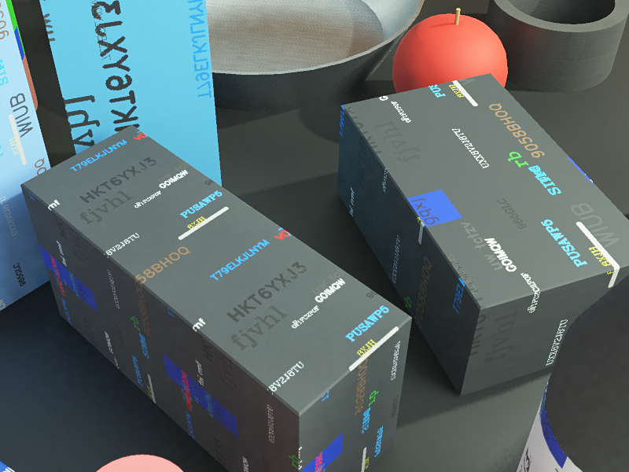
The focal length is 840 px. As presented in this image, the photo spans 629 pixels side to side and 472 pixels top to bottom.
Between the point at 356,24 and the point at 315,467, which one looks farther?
the point at 356,24

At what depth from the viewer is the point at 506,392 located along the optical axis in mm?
407

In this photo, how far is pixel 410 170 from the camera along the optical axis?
42.5 centimetres

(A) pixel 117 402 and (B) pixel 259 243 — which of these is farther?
(A) pixel 117 402

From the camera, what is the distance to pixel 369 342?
31.2cm

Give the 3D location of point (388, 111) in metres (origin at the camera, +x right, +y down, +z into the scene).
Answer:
(0.041, -0.069, 0.461)

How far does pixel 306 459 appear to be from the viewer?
31.5 cm

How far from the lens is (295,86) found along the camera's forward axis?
0.54 m

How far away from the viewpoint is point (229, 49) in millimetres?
617

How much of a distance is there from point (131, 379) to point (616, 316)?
252 millimetres

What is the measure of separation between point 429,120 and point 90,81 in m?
0.18

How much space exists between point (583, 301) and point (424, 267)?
0.248 feet

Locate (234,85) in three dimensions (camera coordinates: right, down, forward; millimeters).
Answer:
(-51, -96, 536)

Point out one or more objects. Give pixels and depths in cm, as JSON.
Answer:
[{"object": "box", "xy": [479, 224], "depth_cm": 39.7}]

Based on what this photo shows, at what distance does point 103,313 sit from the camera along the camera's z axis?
0.39 meters

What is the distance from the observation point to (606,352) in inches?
9.06

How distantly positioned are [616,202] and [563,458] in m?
0.29

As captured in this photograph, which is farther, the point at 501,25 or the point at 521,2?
the point at 521,2
